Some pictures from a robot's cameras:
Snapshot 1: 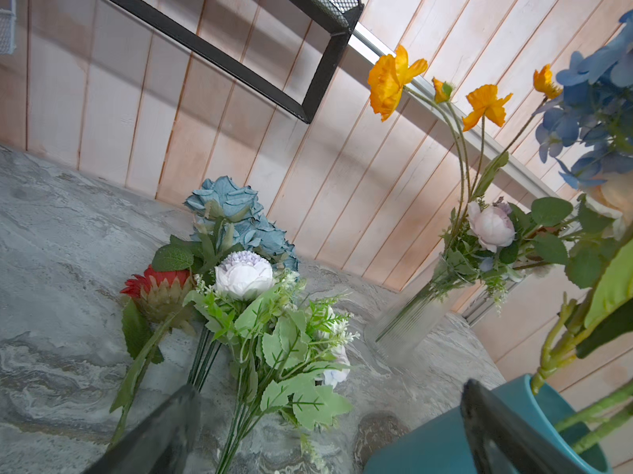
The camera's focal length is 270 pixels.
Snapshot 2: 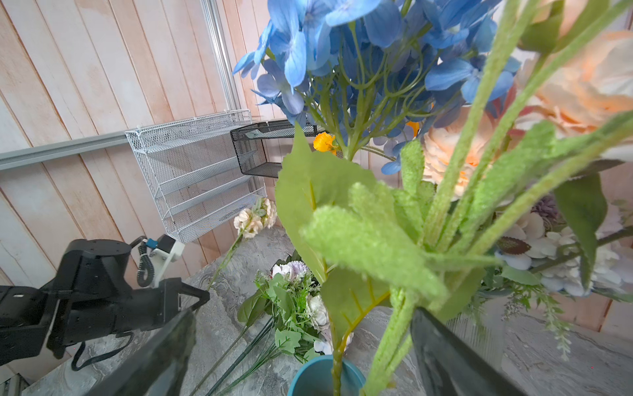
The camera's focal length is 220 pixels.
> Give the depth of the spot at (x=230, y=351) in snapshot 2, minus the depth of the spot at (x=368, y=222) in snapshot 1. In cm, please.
-15.8 centimetres.
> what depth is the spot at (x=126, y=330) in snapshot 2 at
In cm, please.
Approx. 32.5 centimetres.
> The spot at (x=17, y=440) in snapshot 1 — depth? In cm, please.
Approx. 20.8 centimetres.
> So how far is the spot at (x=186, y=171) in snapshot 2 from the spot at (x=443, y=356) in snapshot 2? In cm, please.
Approx. 77.6 centimetres.
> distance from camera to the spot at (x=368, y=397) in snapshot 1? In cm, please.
Approx. 39.3 centimetres.
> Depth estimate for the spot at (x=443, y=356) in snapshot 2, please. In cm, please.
Approx. 7.3 centimetres.
